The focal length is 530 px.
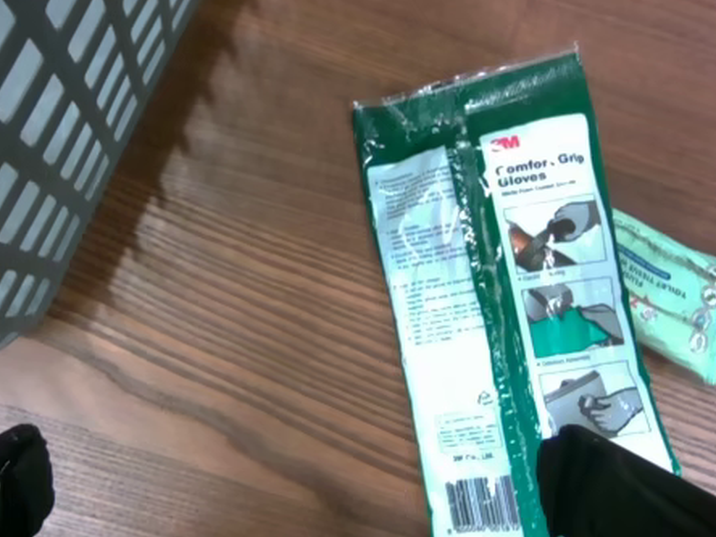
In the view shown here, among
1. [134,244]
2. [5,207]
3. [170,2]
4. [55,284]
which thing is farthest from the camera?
[134,244]

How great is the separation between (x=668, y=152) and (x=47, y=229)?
1.281 ft

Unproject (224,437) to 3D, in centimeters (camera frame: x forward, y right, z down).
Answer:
(30.4, -7.9, 10.0)

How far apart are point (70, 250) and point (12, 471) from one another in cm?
23.8

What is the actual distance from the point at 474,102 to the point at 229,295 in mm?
192

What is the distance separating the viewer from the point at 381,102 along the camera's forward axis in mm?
348

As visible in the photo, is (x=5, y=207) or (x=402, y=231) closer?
(x=5, y=207)

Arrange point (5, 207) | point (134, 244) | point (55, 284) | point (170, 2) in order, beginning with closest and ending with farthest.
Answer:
1. point (5, 207)
2. point (170, 2)
3. point (55, 284)
4. point (134, 244)

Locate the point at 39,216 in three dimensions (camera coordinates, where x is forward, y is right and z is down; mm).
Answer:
(223, -145, -24)

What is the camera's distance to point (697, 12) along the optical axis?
397mm

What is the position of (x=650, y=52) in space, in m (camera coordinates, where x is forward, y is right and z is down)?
(0.386, 0.203, -0.151)

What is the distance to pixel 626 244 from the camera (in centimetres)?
33.0

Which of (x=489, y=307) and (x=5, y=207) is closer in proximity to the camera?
(x=5, y=207)

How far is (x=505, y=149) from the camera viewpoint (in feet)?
1.065

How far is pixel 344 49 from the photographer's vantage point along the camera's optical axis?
35.0 cm

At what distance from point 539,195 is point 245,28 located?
217 mm

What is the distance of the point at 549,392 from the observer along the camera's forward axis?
0.311 metres

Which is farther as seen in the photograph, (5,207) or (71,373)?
(71,373)

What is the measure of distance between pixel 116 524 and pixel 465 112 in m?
0.321

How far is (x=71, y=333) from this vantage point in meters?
0.297

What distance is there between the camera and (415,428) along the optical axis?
1.061 feet

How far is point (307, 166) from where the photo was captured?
13.16 inches

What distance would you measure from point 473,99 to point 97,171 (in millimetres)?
227
